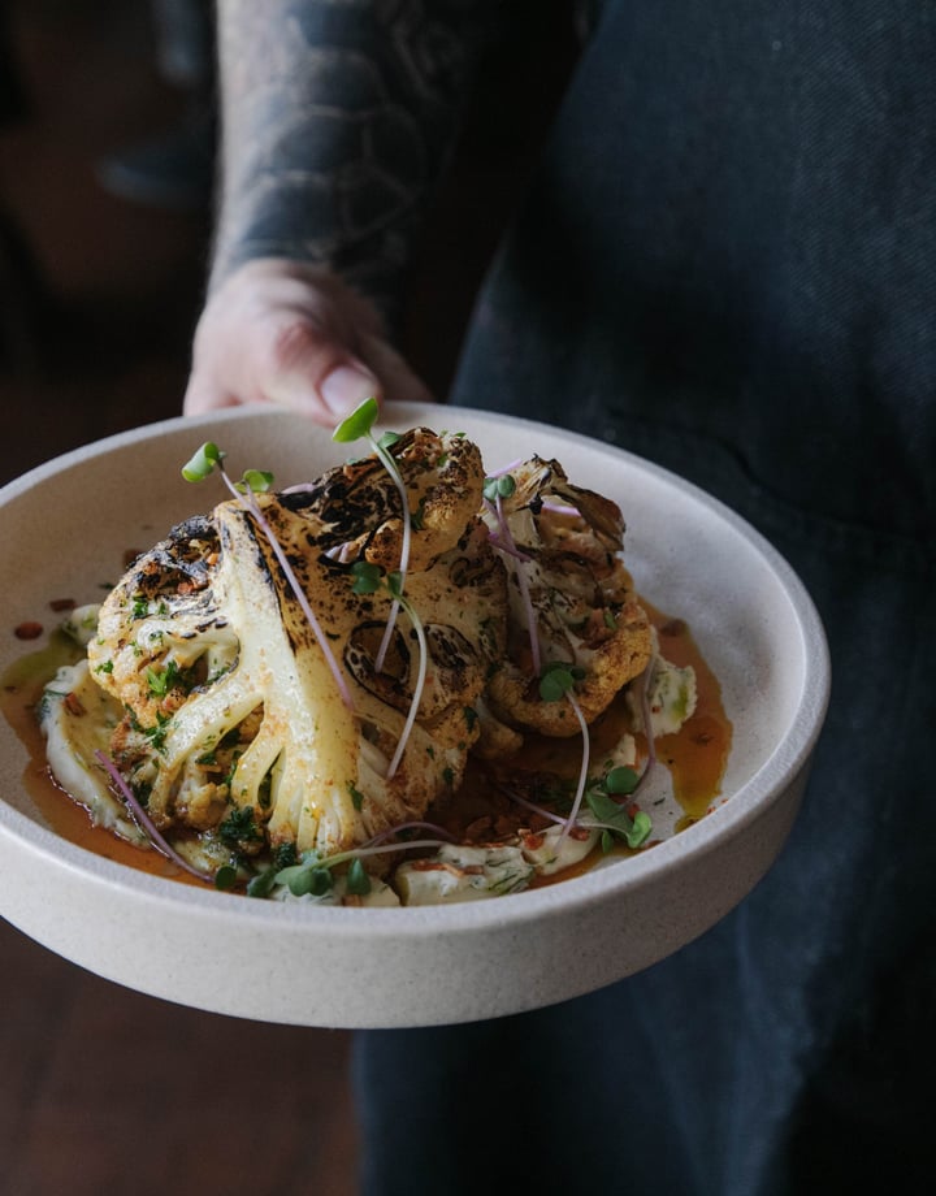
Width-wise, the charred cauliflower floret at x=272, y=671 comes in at 9.1 cm.
